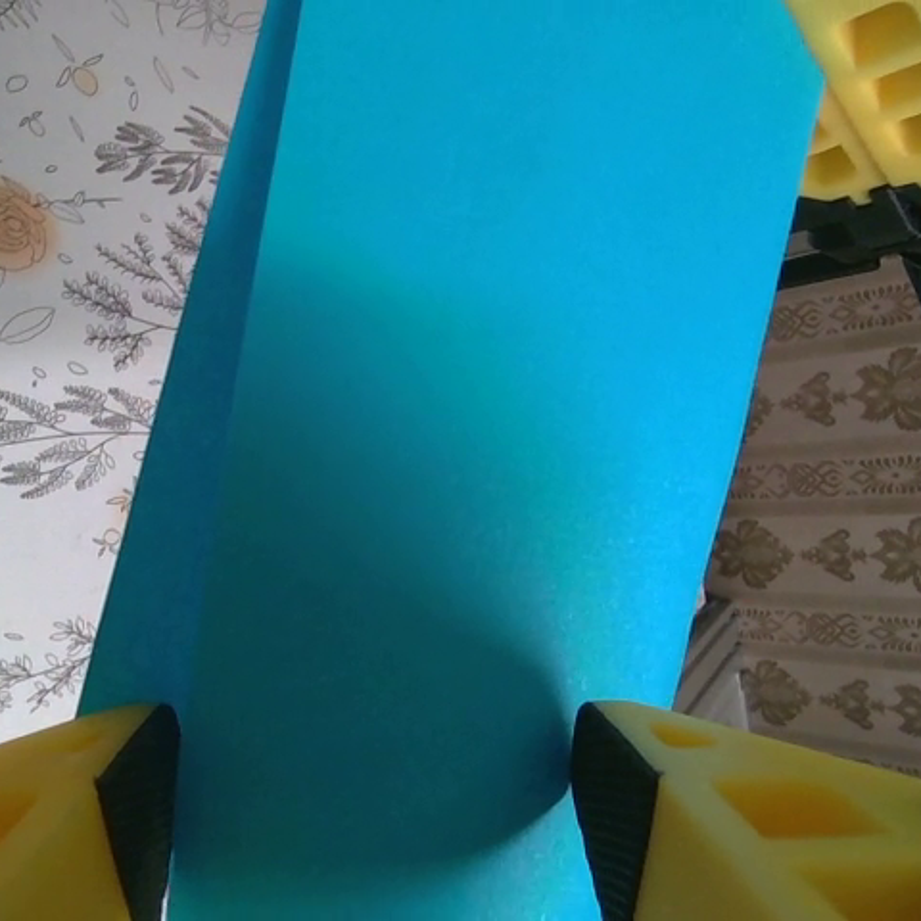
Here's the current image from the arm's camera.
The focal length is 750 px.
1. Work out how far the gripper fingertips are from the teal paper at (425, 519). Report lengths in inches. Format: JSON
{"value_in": 1.1}
